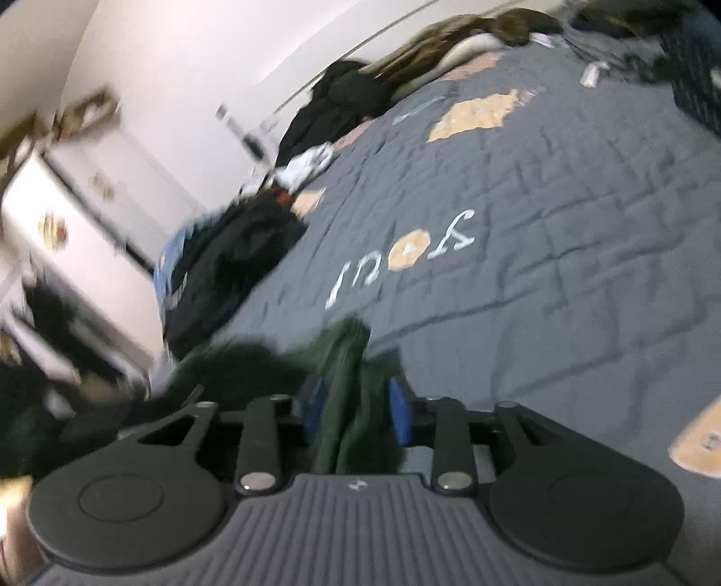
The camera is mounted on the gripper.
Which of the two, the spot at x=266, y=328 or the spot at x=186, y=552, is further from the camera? spot at x=266, y=328
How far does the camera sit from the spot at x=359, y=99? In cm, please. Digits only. 109.9
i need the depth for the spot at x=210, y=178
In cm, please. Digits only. 211.5
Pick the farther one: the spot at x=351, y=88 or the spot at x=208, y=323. spot at x=351, y=88
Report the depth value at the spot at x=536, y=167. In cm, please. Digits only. 31.8
